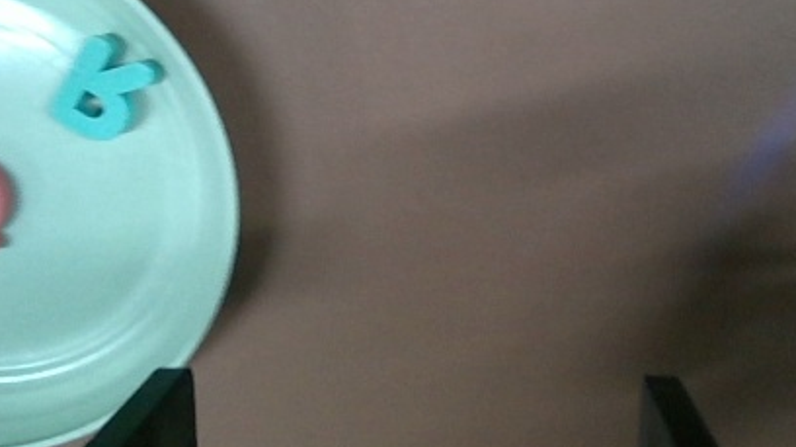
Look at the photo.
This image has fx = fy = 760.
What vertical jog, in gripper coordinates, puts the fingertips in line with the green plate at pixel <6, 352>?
down by 3.6 cm
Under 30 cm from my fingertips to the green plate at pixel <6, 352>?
yes
